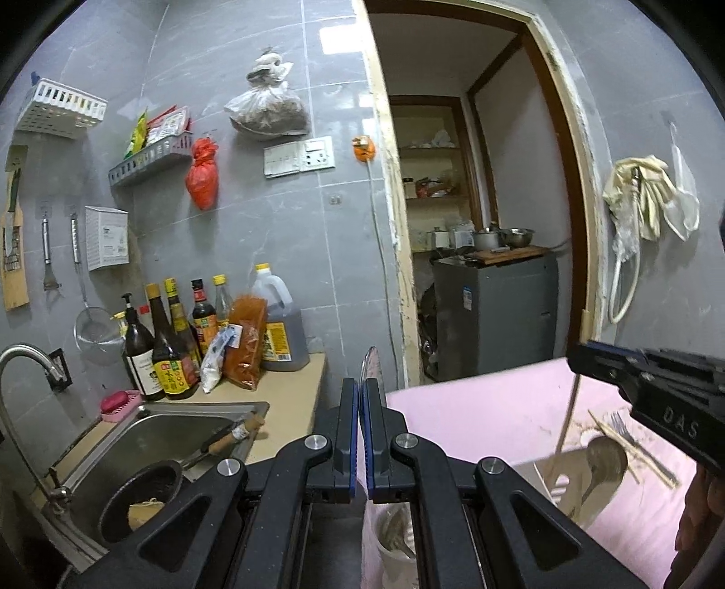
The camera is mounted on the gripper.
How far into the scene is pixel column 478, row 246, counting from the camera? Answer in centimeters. Looks like 135.5 cm.
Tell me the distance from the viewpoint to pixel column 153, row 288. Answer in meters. Roughly 0.482 m from the viewpoint.
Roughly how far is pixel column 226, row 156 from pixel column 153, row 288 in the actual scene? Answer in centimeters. 38.0 cm
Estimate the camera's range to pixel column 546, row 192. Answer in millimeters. About 1038 mm.
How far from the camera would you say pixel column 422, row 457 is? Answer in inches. 2.8 in or so.
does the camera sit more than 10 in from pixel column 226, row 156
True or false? True
